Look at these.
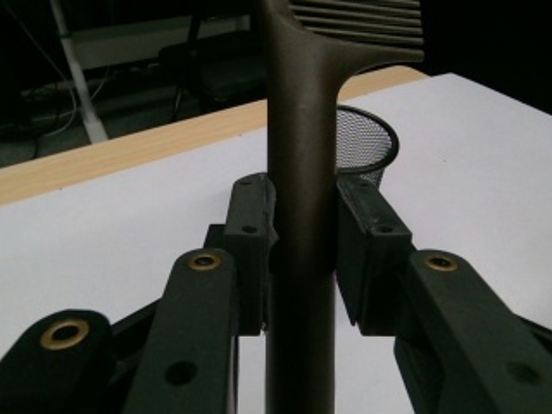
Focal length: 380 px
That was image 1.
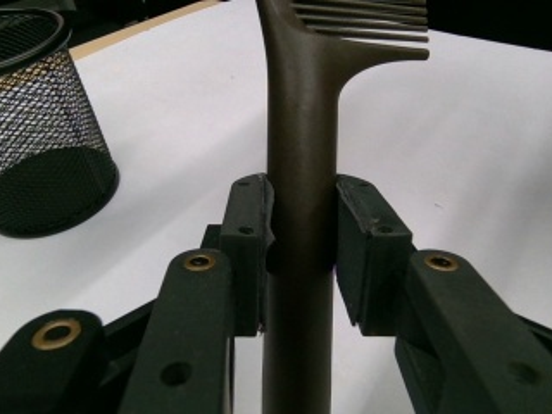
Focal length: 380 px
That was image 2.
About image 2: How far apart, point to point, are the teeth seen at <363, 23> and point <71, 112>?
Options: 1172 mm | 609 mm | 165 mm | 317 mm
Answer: 165 mm
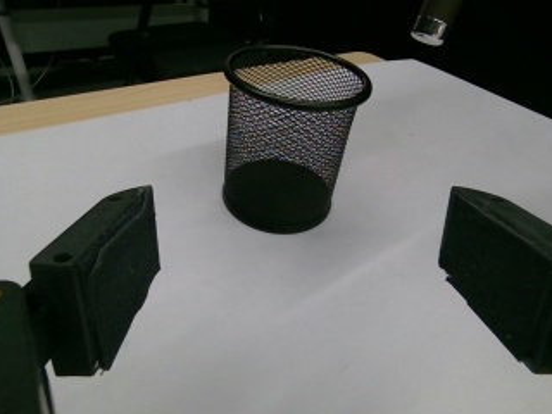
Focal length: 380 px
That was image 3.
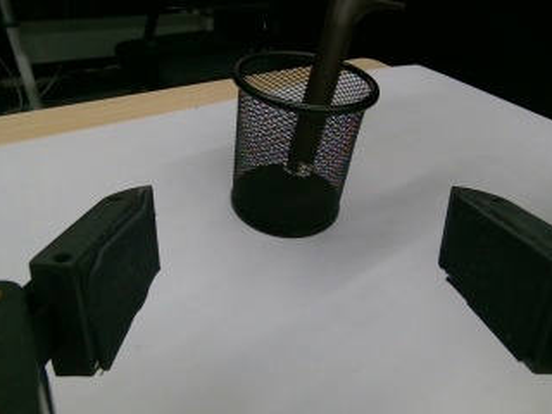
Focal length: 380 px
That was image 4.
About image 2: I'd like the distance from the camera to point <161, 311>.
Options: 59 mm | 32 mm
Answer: 59 mm
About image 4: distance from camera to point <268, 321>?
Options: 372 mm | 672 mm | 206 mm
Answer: 206 mm
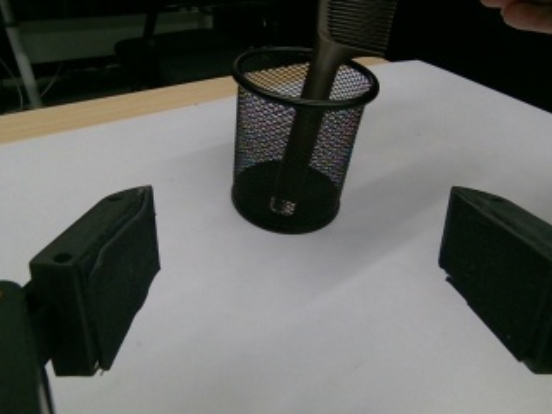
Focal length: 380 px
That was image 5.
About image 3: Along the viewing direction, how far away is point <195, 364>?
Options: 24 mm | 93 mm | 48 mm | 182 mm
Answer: 182 mm
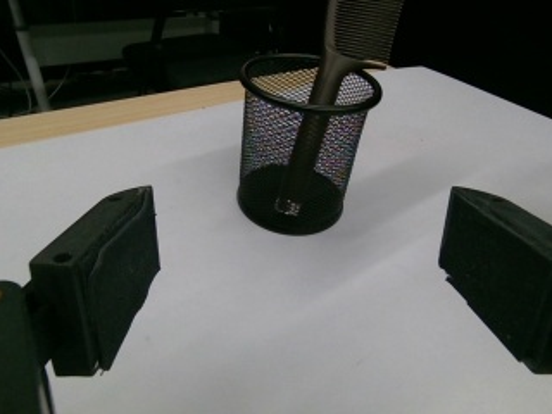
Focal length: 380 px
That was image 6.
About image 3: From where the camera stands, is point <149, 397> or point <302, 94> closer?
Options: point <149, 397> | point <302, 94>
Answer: point <149, 397>
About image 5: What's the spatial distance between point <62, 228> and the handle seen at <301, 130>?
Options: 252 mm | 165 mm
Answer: 165 mm
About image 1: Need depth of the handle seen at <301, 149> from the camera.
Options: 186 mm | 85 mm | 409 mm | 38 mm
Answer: 85 mm
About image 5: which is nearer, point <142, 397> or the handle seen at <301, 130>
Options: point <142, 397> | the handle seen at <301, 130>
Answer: point <142, 397>
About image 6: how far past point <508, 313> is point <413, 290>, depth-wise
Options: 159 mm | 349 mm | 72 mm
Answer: 159 mm
